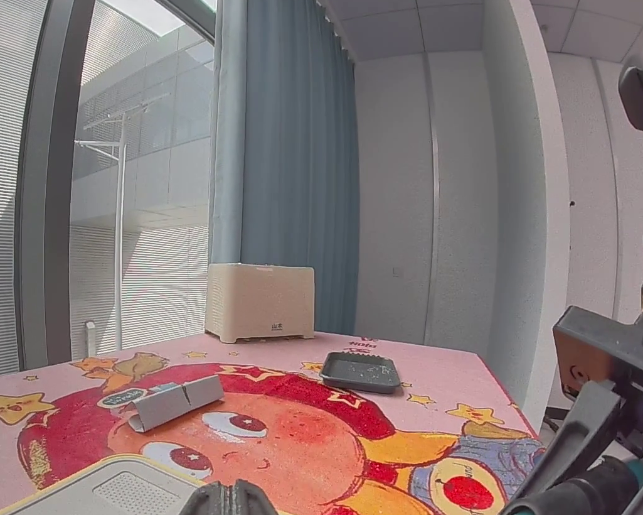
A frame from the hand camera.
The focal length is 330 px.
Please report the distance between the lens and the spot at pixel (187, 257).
1218 millimeters

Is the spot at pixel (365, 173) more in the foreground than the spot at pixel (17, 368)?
no

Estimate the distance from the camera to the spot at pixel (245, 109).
1093 millimeters

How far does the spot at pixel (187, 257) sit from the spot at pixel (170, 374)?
911 millimeters

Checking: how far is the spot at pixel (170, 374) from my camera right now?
380 millimeters

